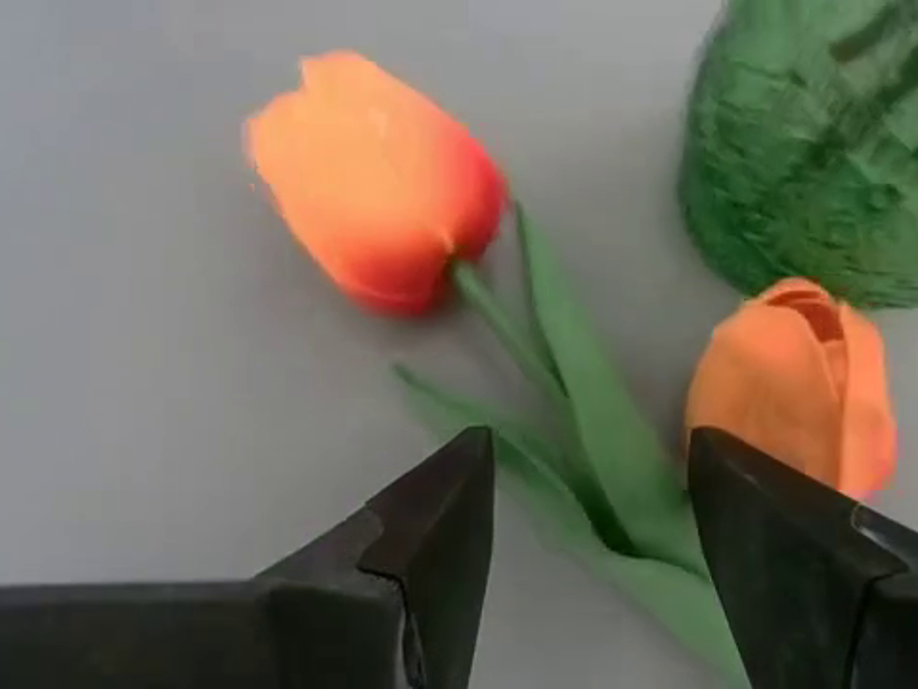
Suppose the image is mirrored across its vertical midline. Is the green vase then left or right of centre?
left
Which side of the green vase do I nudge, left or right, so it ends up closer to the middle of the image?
right
